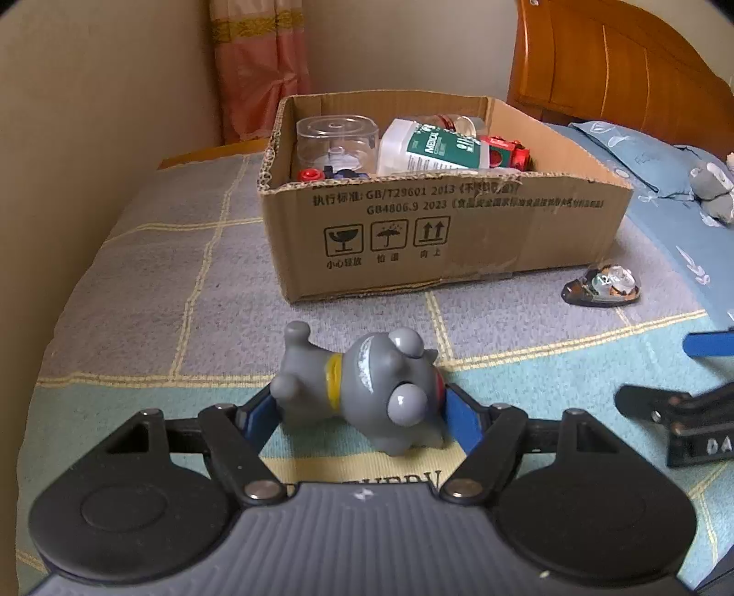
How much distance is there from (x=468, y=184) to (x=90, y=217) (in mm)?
398

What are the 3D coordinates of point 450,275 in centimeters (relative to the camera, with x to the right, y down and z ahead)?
(5.5, -2.0, 21.0)

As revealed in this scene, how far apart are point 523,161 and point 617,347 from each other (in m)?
0.19

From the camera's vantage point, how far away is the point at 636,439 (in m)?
0.14

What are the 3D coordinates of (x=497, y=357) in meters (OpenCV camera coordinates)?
(0.075, 0.028, 0.180)

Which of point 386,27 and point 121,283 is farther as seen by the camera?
point 386,27

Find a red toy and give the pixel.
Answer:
[509, 154]

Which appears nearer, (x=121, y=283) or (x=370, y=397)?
(x=370, y=397)

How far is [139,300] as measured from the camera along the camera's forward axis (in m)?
0.20

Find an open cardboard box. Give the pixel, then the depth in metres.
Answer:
(441, 239), 0.186 metres

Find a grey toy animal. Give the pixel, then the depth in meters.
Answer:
[367,390], 0.119 meters

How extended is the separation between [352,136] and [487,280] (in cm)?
16.3

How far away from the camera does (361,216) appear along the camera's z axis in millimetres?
165

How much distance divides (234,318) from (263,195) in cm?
8.2

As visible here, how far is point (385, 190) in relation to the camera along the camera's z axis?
0.513 ft

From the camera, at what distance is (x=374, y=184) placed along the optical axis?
0.501 ft

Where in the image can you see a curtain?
(262,69)

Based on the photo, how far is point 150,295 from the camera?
0.676 ft

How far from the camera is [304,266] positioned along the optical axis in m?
0.18

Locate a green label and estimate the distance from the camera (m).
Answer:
(431,147), 0.228 m

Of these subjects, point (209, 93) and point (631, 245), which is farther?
point (209, 93)

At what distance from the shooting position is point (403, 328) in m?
0.13

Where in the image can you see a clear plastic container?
(337, 142)
